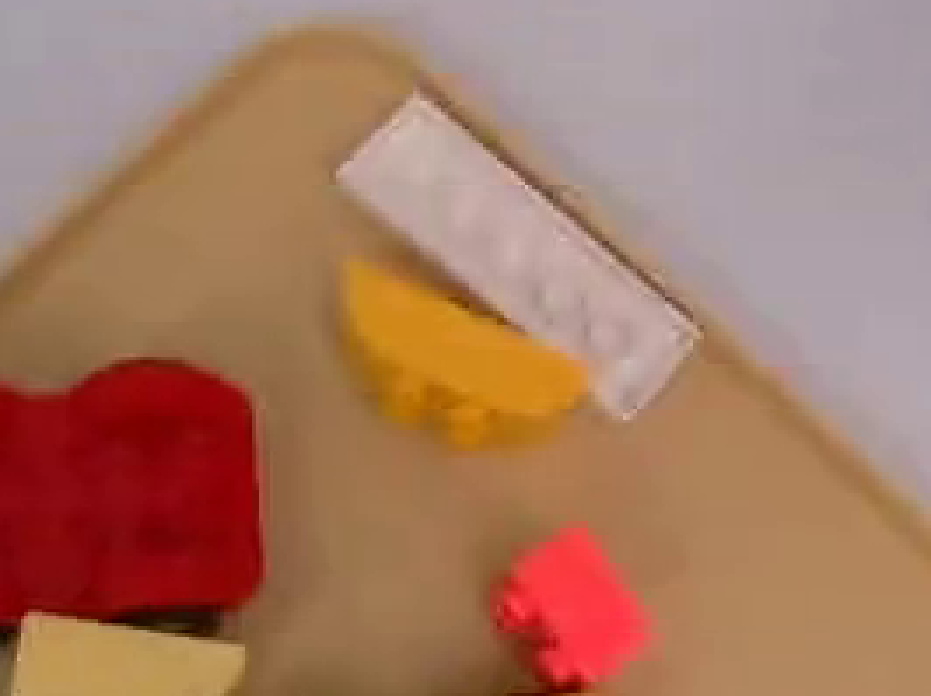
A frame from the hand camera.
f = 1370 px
**How wide is the small red block @ <579, 606> from the gripper's point of view, in cm?**
2.9 centimetres

**What is the distance between the camera and the white long block @ <519, 253>, in cm?**
34.8 centimetres

